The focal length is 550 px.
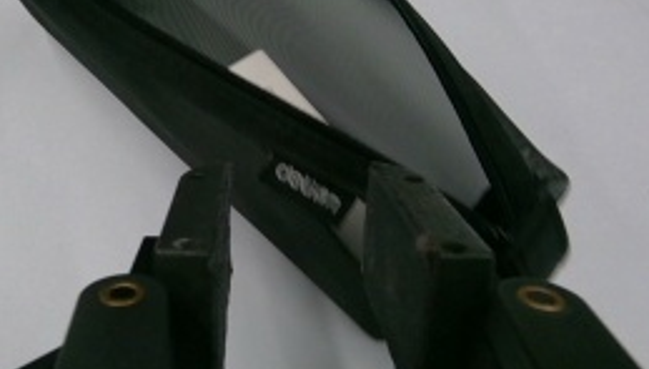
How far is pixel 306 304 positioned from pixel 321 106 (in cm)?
7.7

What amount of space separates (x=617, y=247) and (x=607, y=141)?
4.5 cm

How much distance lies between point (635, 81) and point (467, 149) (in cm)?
13.8

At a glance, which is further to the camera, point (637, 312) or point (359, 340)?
point (637, 312)

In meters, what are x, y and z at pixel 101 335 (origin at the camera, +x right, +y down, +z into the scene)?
(-0.026, 0.017, 0.061)

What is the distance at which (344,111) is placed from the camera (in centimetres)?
21.2

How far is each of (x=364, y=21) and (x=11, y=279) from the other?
0.497 feet

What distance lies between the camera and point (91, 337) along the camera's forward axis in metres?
0.060

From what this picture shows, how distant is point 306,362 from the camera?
190 mm

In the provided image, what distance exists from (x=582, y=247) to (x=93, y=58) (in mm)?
190

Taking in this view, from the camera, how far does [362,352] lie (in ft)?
0.638

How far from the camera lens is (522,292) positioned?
7.6 cm

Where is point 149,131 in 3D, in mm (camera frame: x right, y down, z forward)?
(-70, -21, 208)

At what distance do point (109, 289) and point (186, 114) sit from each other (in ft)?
0.278

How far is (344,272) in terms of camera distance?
0.167 m

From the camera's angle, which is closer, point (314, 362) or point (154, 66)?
point (154, 66)

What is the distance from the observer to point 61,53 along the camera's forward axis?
213 millimetres

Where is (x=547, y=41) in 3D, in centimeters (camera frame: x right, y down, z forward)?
(9.7, -6.4, 25.6)

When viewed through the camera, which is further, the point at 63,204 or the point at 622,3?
the point at 622,3

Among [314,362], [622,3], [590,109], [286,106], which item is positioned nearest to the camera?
[286,106]

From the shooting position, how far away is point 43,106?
8.04 inches

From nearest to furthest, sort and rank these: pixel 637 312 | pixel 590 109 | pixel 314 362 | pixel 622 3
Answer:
pixel 314 362, pixel 637 312, pixel 590 109, pixel 622 3

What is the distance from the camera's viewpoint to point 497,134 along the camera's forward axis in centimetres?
14.9
